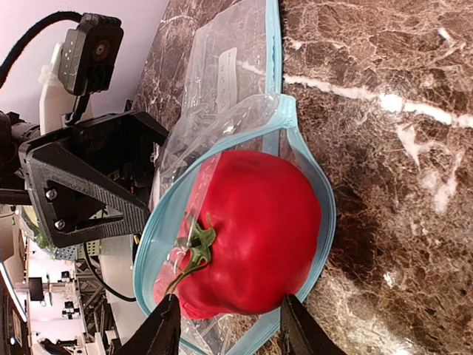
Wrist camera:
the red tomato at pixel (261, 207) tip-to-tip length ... 65 millimeters
